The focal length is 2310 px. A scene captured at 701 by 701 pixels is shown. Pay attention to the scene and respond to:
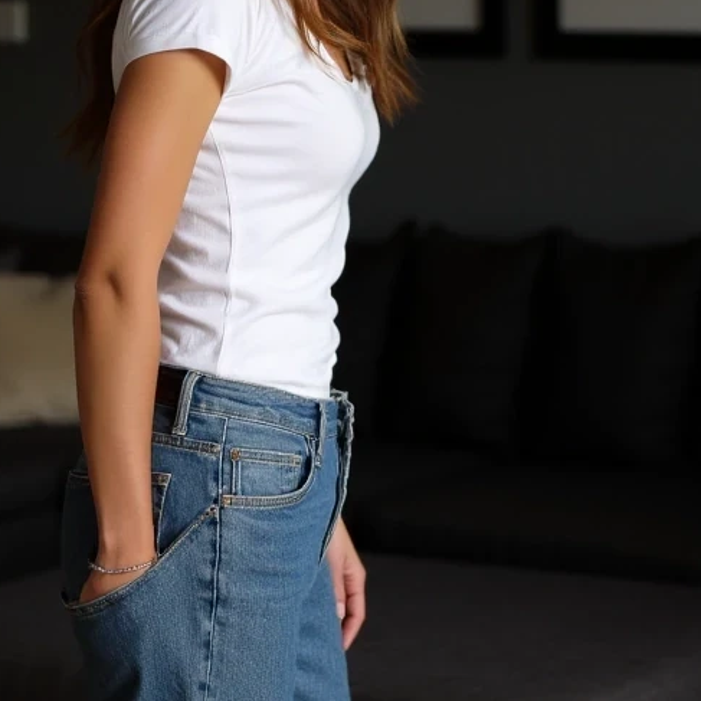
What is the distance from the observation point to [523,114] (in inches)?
211

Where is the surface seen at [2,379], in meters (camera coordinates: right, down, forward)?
(-0.80, 0.07, 5.26)

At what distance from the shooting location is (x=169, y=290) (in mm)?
1939

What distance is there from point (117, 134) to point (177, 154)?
2.0 inches

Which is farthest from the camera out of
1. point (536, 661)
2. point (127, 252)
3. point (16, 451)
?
point (16, 451)

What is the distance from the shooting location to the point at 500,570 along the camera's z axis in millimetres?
3808

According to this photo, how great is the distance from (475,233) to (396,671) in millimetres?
2340

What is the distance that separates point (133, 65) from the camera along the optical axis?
6.03 feet

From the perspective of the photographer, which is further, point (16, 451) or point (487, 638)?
point (16, 451)

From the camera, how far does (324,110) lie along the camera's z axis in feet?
6.38

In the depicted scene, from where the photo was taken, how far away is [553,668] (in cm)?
321

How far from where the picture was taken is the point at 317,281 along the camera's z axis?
1.98 m

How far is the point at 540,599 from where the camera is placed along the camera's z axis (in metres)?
3.59

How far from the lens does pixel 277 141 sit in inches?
75.5

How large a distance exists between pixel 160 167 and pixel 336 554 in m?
0.65

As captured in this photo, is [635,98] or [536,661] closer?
[536,661]

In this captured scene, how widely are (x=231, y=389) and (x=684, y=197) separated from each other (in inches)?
133

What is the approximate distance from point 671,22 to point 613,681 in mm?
2312

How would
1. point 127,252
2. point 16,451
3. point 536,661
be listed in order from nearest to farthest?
point 127,252, point 536,661, point 16,451

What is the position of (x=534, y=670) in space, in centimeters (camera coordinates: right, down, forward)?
(25, 44, 320)

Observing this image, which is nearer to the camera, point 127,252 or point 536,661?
point 127,252

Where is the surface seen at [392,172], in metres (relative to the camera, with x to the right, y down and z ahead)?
(0.10, -0.43, 5.52)

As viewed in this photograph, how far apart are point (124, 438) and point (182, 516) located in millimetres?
96
